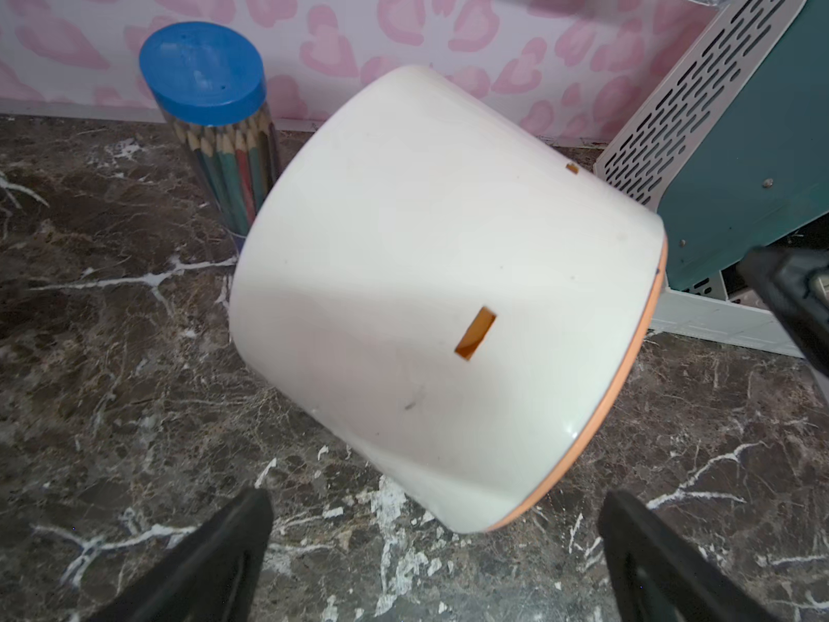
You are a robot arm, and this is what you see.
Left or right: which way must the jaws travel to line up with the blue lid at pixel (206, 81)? left
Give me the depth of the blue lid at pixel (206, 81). 0.211 m
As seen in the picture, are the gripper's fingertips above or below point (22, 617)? above
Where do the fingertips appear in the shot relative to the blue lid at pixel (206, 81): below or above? below
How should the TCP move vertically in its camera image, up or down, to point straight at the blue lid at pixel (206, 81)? up
